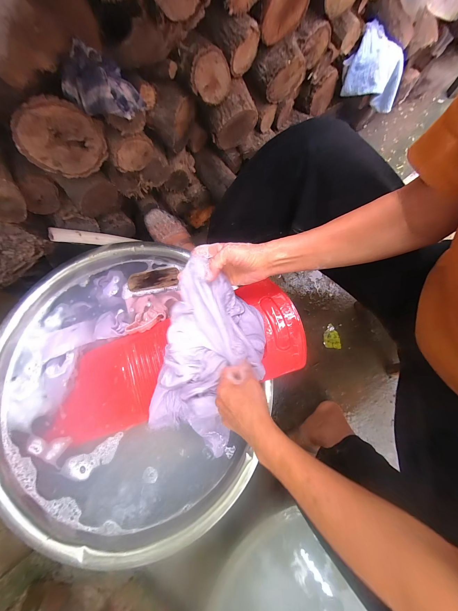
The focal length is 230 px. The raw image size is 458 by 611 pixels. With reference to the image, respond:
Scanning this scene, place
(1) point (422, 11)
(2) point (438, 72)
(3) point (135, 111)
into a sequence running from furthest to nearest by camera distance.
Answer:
(2) point (438, 72) → (1) point (422, 11) → (3) point (135, 111)

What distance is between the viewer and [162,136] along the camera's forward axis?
50.9cm

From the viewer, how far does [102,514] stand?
1.511ft

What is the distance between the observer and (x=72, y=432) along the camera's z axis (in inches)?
19.69

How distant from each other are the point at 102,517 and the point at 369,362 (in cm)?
71.7

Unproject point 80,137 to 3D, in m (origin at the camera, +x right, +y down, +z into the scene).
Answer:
(-0.275, -0.310, 0.421)

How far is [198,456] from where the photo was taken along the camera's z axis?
482mm

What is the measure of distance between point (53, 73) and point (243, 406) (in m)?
0.586

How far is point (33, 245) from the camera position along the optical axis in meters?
0.475

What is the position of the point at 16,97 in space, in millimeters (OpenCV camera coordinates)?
(-322, -316, 345)

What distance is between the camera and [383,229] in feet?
1.030

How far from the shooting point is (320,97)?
0.632 meters

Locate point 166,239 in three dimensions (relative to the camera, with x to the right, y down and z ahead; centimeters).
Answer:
(-17.2, -18.1, 62.9)

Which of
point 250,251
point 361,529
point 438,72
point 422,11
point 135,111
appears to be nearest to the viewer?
point 361,529

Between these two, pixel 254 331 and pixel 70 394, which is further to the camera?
pixel 70 394

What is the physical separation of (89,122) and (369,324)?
2.637 feet

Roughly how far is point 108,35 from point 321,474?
706 millimetres

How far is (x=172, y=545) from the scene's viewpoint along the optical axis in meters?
0.416

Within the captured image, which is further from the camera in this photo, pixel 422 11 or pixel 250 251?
pixel 422 11

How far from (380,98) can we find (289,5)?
377 mm

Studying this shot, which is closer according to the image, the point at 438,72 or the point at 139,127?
the point at 139,127

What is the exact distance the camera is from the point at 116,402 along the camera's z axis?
1.698ft

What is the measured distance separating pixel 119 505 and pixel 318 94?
1.098m
